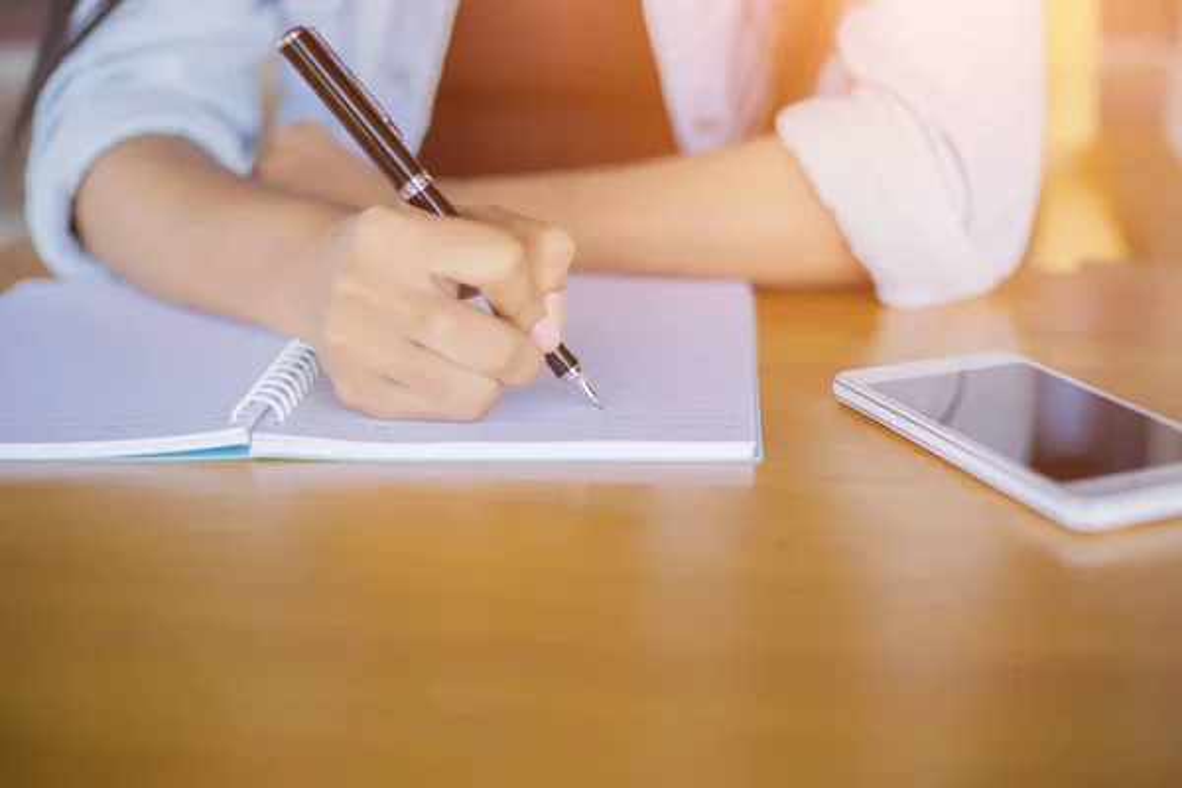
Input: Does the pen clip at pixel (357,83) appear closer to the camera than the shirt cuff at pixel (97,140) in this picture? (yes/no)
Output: yes
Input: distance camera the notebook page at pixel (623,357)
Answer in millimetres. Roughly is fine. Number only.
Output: 581
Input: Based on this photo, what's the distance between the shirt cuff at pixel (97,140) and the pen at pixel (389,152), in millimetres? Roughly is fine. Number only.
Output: 170
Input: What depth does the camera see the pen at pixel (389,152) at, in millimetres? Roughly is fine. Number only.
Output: 548
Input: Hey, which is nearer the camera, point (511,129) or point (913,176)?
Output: point (913,176)
